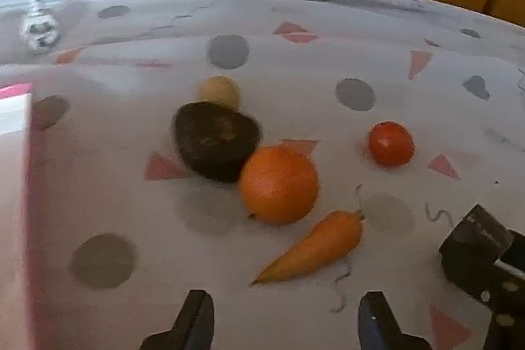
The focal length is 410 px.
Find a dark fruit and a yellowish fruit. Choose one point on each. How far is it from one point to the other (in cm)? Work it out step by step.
Dark fruit: at (216, 140), depth ≈ 20.4 cm
Yellowish fruit: at (220, 89), depth ≈ 24.1 cm
Offset across the image ≈ 3.7 cm
Depth offset = 24.1 − 20.4 = 3.7 cm
Distance = √(offset across the image² + depth offset²) = √(3.7² + 3.7²) = 5.2 cm
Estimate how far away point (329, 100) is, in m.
0.289
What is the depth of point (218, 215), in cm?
20.0
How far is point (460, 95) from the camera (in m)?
0.334
